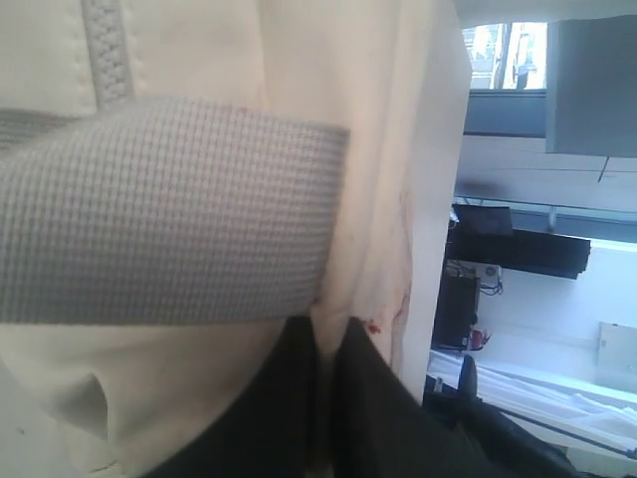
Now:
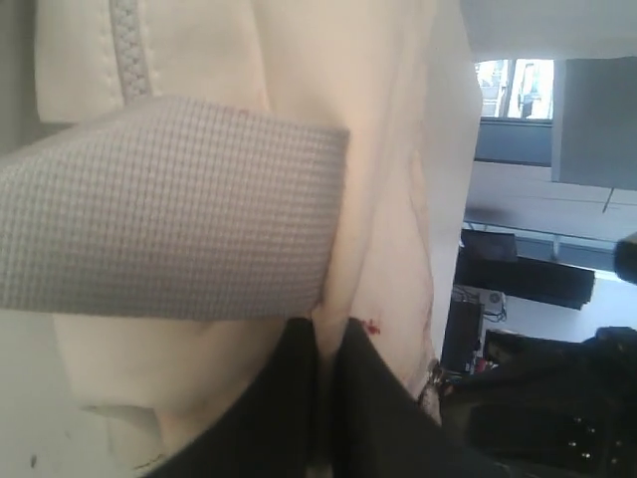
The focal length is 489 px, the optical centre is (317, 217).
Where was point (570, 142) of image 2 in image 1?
[565, 111]
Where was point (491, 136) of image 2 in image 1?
[484, 109]
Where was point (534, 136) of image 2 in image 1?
[528, 107]
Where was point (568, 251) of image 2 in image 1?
[565, 222]
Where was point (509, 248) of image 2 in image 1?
[504, 221]
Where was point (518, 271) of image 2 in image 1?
[513, 244]
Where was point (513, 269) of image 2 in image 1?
[508, 242]
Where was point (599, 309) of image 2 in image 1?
[596, 278]
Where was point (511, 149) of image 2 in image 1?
[504, 121]
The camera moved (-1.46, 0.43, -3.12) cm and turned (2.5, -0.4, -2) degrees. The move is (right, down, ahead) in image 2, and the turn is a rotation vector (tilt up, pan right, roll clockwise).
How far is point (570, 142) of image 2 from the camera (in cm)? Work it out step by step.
Same point in image 1: (565, 111)
Lens distortion: small
Corrected for the turn = (565, 111) rotated by (-2.5, 0.4, 2) degrees = (570, 142)
Parallax in x = 570 - 570 = 0 px, too small to triangulate
Estimated depth ≈ 134.8 cm
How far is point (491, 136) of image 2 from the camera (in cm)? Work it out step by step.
Same point in image 1: (484, 109)
Lens distortion: small
Corrected for the turn = (484, 109) rotated by (-2.5, 0.4, 2) degrees = (490, 137)
Parallax in x = 490 - 491 = -1 px, too small to triangulate
Estimated depth ≈ 174.2 cm
